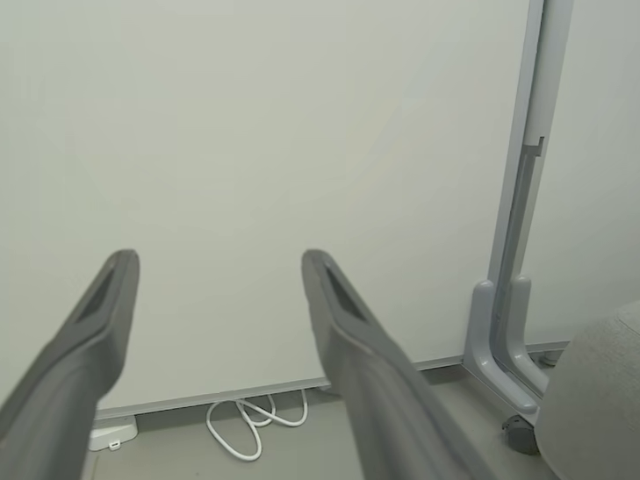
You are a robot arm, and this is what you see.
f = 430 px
Seen from the camera, the spot at (551, 441) lies at a depth of 62.7 cm.
Looking through the camera, the spot at (372, 189) is about 73.2 cm away.
Measured point to point, the spot at (378, 2) and the spot at (372, 189) are 27.7 cm apart.
When the spot at (46, 23) and the spot at (208, 442) are compared by camera distance, the farther is the spot at (208, 442).
The camera sees the spot at (552, 359) at a depth of 101.7 cm.
